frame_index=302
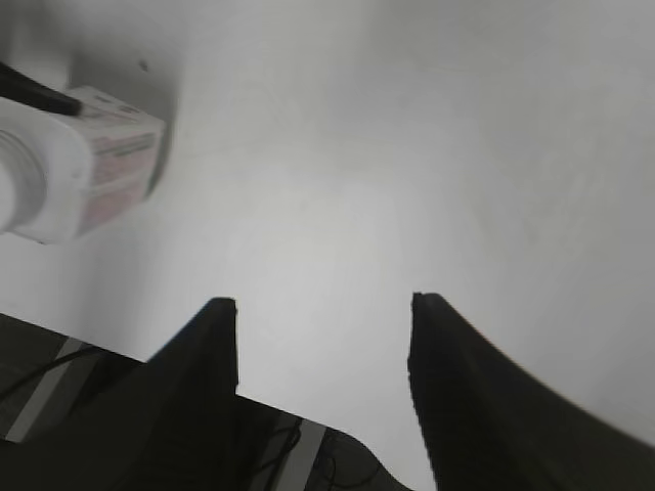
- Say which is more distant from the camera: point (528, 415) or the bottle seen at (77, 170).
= bottle seen at (77, 170)
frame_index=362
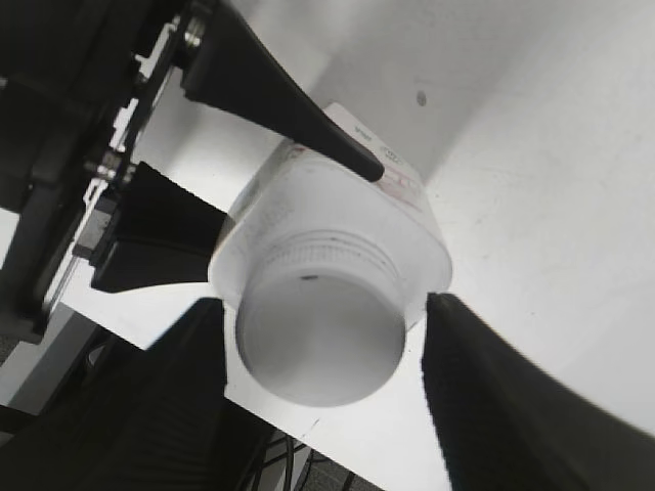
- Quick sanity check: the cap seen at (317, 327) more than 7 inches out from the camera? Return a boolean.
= False
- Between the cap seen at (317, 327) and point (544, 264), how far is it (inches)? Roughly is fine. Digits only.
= 6
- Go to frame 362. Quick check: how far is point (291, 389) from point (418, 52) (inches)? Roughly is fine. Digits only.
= 6
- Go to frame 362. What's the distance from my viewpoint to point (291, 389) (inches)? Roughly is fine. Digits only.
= 5
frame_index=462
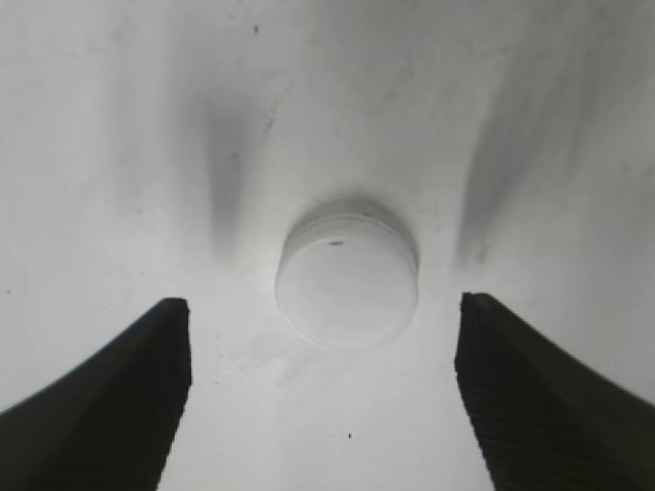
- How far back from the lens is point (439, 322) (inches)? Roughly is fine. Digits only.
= 6
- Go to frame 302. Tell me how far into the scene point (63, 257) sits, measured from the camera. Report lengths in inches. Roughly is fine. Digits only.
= 13
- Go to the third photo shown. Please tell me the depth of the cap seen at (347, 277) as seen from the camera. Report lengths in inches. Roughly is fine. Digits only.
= 5
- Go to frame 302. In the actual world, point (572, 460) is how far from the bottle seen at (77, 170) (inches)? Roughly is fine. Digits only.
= 8
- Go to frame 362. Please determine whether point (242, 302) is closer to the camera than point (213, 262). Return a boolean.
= True
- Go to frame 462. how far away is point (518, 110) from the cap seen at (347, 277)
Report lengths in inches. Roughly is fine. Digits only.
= 2
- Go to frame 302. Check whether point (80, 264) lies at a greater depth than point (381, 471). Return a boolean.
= False
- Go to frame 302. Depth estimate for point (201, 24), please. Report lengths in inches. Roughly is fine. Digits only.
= 11
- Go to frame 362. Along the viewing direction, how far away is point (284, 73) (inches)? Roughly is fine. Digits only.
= 5
